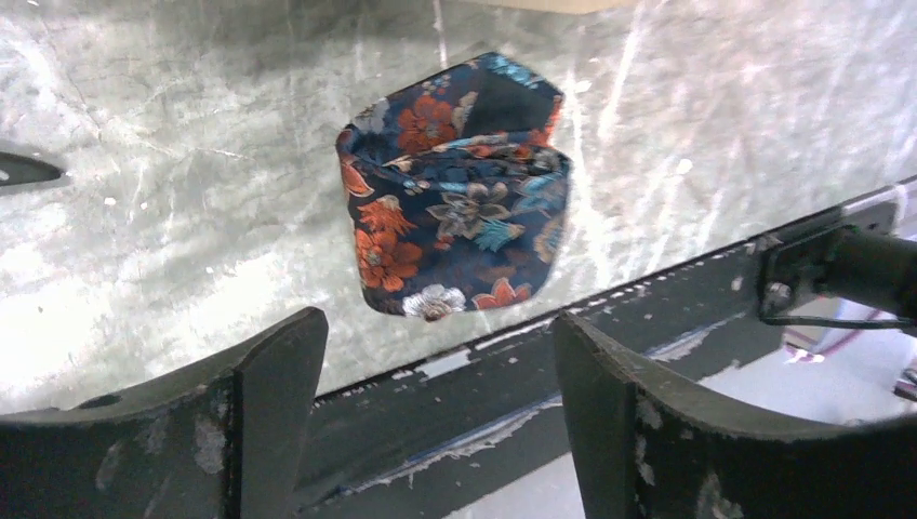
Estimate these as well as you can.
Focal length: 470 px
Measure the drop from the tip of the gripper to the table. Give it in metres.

0.095 m

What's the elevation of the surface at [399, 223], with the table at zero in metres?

0.047 m

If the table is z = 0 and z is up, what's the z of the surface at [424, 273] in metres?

0.047 m

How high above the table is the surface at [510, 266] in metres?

0.055 m

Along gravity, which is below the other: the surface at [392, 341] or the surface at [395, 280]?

The surface at [392, 341]

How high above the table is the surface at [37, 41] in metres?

0.000 m

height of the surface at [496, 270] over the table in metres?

0.053 m

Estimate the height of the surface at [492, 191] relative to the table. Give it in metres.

0.065 m

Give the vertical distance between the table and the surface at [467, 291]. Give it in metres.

0.050 m

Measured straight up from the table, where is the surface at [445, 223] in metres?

0.054 m

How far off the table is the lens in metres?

0.220 m

